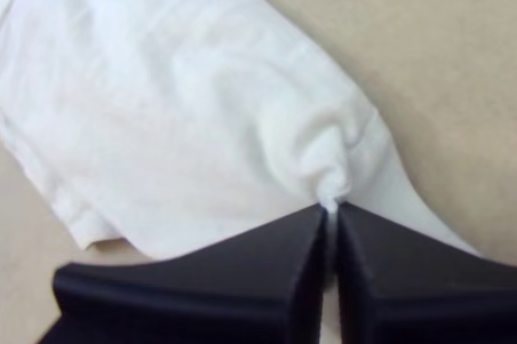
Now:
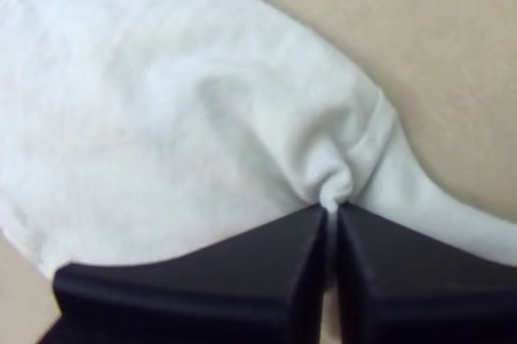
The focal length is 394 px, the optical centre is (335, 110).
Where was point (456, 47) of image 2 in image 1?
[489, 62]
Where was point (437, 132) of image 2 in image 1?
[468, 131]
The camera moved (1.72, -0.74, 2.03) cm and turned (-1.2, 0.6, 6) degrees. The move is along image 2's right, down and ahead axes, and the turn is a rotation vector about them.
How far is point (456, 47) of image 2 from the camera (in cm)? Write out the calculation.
Same point in image 1: (489, 62)
Lens distortion: too large to triangulate
Depth by eye ≈ 13.8 cm
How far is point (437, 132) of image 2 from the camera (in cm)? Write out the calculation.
Same point in image 1: (468, 131)
Lens distortion: too large to triangulate
Depth by eye ≈ 12.9 cm
